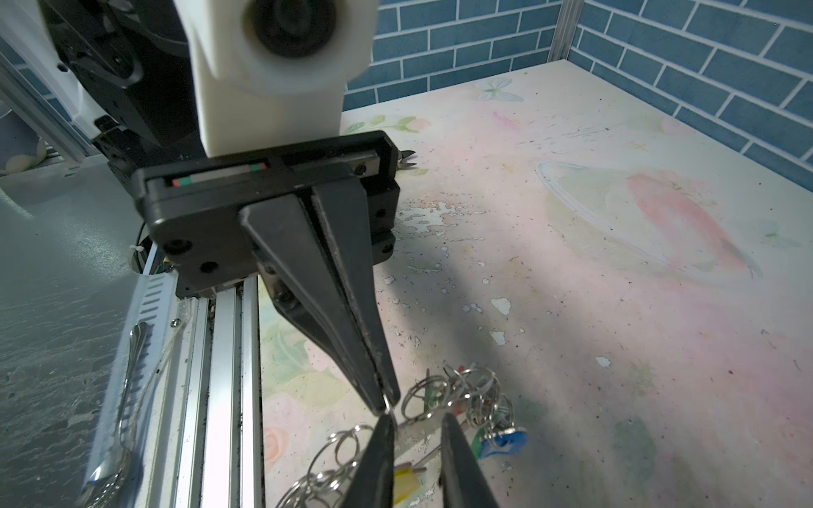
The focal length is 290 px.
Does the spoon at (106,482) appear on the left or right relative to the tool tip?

left

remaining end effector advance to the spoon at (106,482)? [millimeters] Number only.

63

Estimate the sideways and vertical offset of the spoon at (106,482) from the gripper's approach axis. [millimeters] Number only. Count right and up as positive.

(-228, -142)

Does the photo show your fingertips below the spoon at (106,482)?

no

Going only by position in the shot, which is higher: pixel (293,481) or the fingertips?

the fingertips

